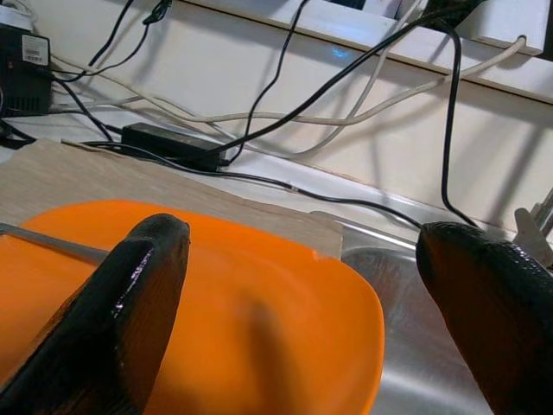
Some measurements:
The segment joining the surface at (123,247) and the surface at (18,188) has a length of 0.27 metres.
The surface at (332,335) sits 0.20 metres from the camera.
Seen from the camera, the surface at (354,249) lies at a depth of 0.38 metres.
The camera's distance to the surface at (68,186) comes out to 0.31 metres.
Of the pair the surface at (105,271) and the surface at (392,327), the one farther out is the surface at (392,327).
